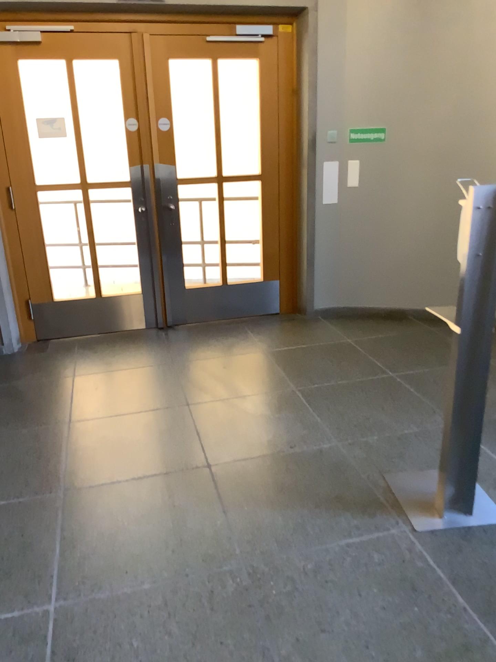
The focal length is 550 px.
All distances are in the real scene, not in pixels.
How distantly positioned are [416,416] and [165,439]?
141cm

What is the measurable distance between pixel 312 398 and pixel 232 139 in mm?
2225

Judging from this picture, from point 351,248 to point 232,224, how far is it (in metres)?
1.04

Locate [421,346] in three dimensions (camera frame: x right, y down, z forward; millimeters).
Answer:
(1275, 167, 4004)

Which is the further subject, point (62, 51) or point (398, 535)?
point (62, 51)

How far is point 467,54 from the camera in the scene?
13.1 ft

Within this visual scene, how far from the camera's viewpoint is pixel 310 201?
4.59 meters

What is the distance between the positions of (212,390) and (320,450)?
946 millimetres

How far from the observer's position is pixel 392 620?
71.8 inches

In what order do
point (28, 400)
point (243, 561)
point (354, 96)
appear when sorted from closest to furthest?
point (243, 561) → point (28, 400) → point (354, 96)

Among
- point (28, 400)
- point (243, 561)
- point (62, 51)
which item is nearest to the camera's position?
point (243, 561)

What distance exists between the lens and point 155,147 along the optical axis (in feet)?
13.7

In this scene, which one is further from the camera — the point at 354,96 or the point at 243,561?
the point at 354,96

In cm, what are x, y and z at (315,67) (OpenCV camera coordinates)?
(53, -199, 425)

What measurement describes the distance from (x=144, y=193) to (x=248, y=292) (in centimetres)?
120

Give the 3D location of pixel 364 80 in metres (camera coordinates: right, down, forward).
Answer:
(0.91, -1.89, 4.26)

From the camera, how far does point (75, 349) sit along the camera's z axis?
4.23 m

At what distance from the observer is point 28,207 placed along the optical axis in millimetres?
4125

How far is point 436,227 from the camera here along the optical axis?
14.9ft

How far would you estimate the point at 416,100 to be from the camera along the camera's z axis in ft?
13.8

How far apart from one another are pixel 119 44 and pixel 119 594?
3.62m

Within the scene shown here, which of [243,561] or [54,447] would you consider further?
[54,447]

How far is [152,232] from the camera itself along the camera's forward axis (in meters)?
4.41
